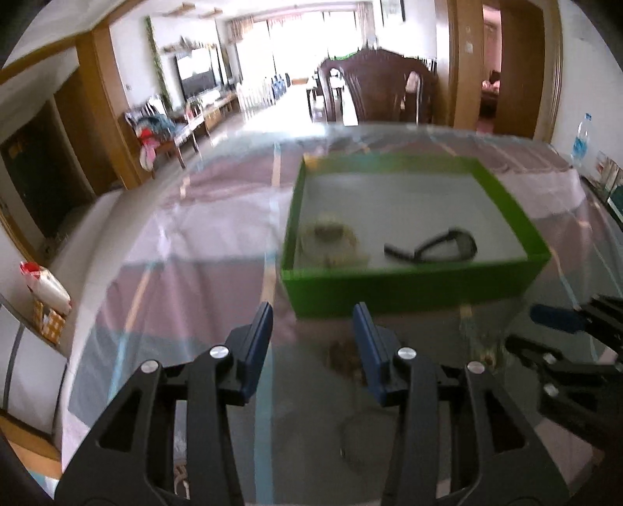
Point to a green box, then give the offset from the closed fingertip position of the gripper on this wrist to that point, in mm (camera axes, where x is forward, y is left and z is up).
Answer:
(412,293), offset (60, -86, -5)

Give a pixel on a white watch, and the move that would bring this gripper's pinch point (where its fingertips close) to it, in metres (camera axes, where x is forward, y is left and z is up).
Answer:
[329,243], offset (0.144, -0.021, 0.039)

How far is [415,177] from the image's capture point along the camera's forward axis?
1.066 ft

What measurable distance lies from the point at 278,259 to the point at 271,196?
140mm

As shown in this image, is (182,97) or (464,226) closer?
(464,226)

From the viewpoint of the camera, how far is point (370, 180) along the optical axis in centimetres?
33.7

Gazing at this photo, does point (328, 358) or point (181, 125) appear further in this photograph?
point (181, 125)

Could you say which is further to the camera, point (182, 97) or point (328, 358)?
point (182, 97)

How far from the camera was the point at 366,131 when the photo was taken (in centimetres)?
55.9

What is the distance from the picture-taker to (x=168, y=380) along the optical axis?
0.06 meters

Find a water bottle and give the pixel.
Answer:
[580, 137]

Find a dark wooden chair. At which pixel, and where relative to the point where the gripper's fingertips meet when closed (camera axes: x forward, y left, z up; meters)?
[373,93], offset (0.652, -0.243, 0.639)

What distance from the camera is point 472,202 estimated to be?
0.32 metres

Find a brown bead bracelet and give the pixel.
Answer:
[345, 355]

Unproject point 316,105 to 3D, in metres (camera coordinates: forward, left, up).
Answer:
(3.366, -0.076, 2.260)

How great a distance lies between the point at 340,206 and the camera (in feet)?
1.12

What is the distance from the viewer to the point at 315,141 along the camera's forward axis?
0.54m

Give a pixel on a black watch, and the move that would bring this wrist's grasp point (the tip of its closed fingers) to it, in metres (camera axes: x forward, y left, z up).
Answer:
(435,249), offset (0.132, -0.150, 0.031)

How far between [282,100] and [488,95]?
411.0cm

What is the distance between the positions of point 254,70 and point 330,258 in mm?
5963

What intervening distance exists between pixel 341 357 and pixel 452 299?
12.0 centimetres

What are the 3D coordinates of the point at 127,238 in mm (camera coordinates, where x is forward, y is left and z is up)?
(1701, 1679, 77)

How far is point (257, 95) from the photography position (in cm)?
399.9
